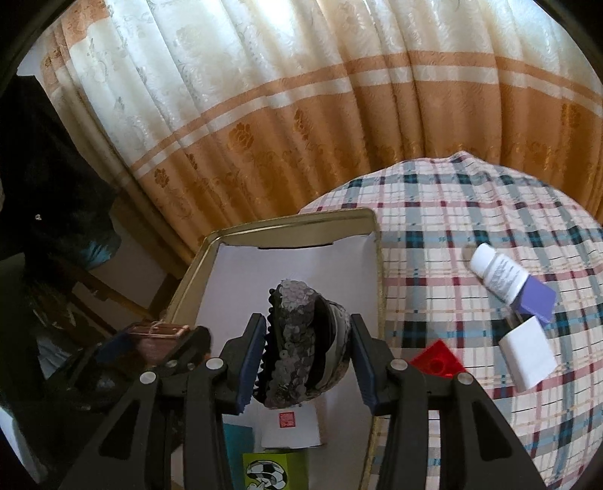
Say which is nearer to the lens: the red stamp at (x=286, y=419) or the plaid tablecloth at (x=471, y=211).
the red stamp

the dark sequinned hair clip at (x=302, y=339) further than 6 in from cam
nope

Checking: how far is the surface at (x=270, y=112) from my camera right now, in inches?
Its depth is about 20.2 in.

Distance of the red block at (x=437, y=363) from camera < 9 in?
yep

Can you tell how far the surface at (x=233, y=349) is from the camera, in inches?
It's roughly 3.4 in from the lens.

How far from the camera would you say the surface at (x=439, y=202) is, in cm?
About 24.5 cm from the camera.

